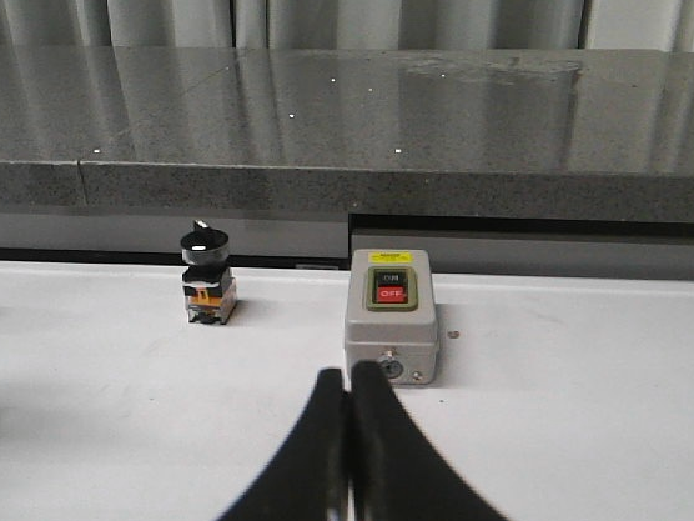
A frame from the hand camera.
<question>In this photo, does pixel column 416, row 140 lie less than 1m from the point the shot was taken from?</question>
<answer>Yes.</answer>
<question>In this photo, does pixel column 73, row 223 lie less than 1m from the point the shot was taken from?</question>
<answer>Yes.</answer>
<question>In this photo, does pixel column 249, row 203 lie less than 1m from the point the shot was taken from?</question>
<answer>Yes.</answer>
<question>In this photo, does pixel column 61, row 144 lie less than 0.8m from the point the shot was taken from?</question>
<answer>Yes.</answer>
<question>In this photo, does pixel column 13, row 402 lie less than 0.67m from the point the shot was taken from?</question>
<answer>Yes.</answer>
